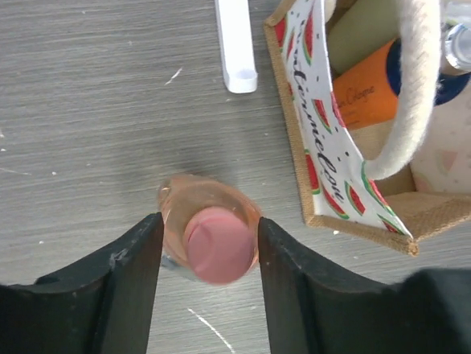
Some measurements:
By my estimate, the pink bottle is 13.0 cm from the camera.
Along where the gripper points, the separation between its tips and the canvas bag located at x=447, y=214 is 3.2 cm.
In the photo, the canvas bag is found to the right of the gripper.
